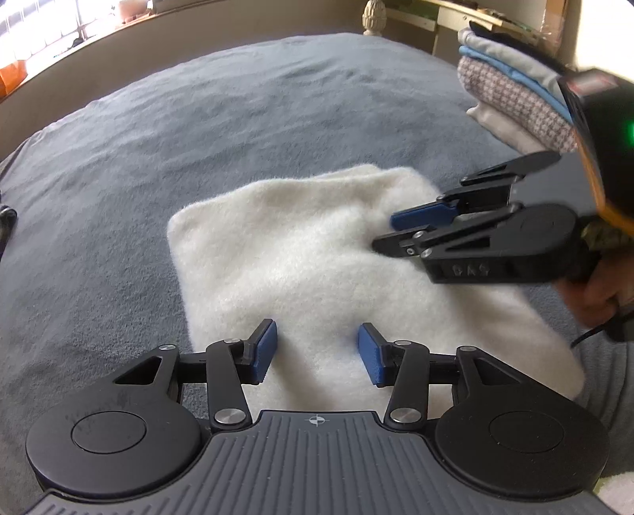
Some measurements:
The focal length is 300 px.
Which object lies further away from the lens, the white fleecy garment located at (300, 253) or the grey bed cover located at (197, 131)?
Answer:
grey bed cover
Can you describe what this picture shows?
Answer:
A gripper with blue-tipped jaws faces a white, fleecy piece of fabric on a grey bed cover, with a second hand-held gripper on the right and a stack of folded fabrics behind it.
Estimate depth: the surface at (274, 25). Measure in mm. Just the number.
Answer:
1111
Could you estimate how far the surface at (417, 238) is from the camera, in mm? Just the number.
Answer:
172
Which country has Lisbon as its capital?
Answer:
Portugal
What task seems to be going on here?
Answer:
Folding fabric
